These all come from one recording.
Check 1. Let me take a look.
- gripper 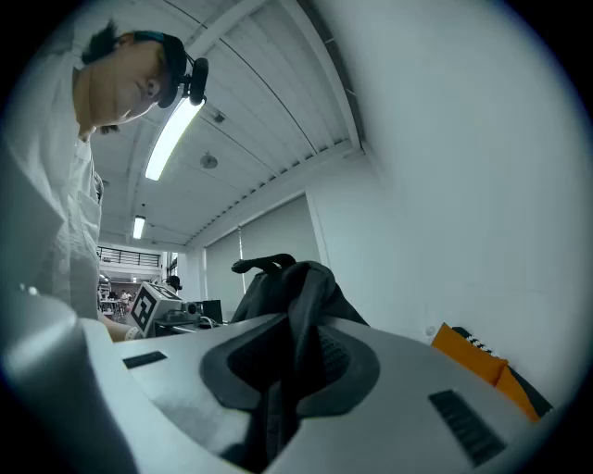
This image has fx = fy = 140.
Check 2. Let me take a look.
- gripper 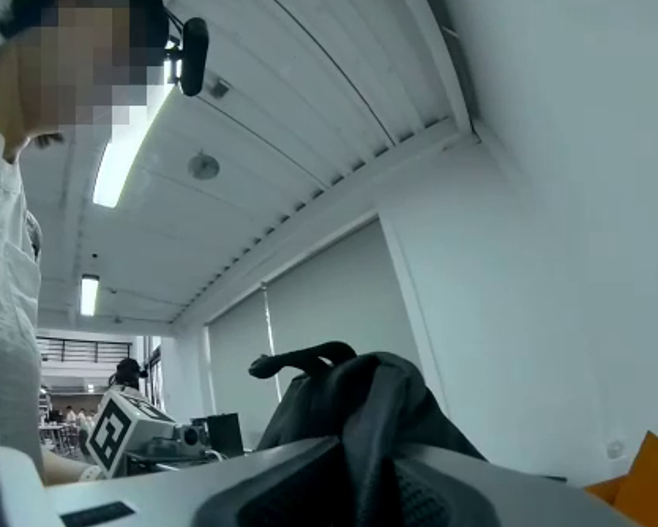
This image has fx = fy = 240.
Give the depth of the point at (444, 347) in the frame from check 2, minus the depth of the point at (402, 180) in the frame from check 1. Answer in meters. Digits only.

0.33

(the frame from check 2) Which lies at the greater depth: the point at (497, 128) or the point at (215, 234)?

point at (215, 234)

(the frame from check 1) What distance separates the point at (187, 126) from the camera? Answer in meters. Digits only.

0.99

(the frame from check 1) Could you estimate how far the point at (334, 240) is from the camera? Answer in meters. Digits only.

1.61

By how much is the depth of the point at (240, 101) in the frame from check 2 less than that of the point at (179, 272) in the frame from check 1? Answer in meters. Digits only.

2.23

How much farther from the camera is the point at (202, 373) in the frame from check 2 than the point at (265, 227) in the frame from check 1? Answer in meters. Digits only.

0.65

